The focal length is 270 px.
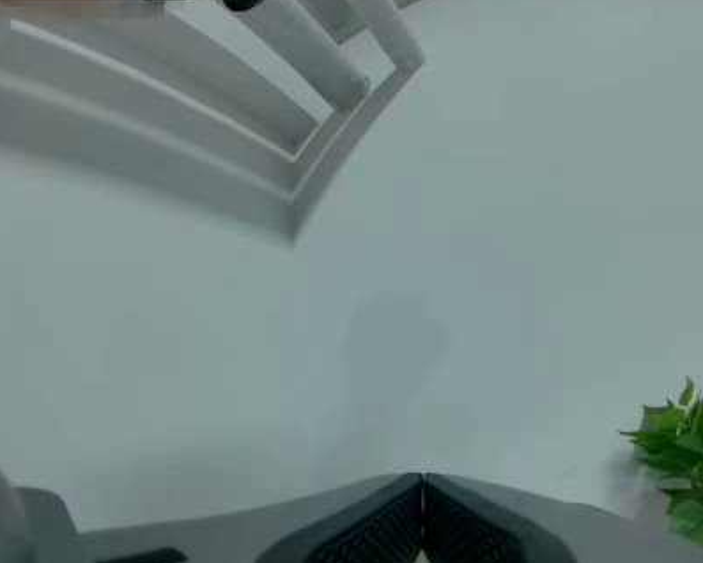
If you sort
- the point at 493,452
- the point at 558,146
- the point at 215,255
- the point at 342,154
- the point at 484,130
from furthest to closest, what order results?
the point at 342,154
the point at 215,255
the point at 484,130
the point at 558,146
the point at 493,452

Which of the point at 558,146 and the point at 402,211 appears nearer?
the point at 558,146

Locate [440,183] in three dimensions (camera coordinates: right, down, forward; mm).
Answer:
(178, -216, 549)

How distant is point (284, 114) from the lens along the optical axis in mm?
864

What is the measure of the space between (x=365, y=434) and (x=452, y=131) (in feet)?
2.328

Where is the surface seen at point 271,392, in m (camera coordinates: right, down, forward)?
(-0.203, 0.259, 0.619)

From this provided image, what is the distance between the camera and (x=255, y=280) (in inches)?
27.71

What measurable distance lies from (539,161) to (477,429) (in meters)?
0.519

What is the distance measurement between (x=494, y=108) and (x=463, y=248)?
347 mm

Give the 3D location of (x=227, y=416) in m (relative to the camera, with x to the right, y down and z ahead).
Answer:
(-0.282, 0.275, 0.527)

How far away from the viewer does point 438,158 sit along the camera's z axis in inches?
22.36

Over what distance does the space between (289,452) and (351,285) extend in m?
0.436

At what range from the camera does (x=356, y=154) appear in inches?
29.17

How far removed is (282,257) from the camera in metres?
0.791

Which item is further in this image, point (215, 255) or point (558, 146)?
point (215, 255)

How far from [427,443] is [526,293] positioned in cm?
33.8

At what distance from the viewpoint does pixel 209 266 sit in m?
0.627

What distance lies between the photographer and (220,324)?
1.966ft

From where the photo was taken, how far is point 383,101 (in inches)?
29.10

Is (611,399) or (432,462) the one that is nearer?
(611,399)

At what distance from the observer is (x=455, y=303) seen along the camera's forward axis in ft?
1.512

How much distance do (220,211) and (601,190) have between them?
82.4 cm

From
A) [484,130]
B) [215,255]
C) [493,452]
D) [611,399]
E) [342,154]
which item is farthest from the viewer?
[342,154]
